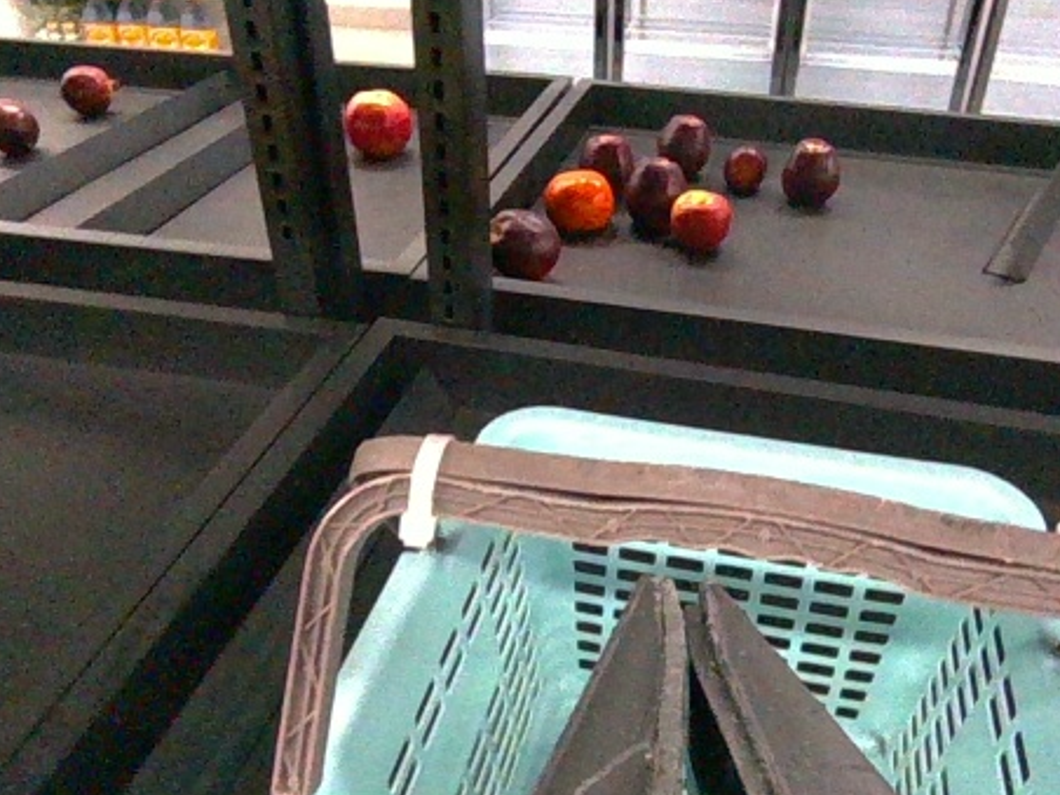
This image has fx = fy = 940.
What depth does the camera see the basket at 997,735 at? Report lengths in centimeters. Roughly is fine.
approximately 41 cm
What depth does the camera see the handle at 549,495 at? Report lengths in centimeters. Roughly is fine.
approximately 29 cm
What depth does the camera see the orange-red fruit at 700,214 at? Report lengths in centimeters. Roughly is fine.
approximately 110 cm
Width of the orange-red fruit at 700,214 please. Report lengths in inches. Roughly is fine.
approximately 3 in
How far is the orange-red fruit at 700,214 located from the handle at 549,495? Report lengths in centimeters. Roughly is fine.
approximately 86 cm
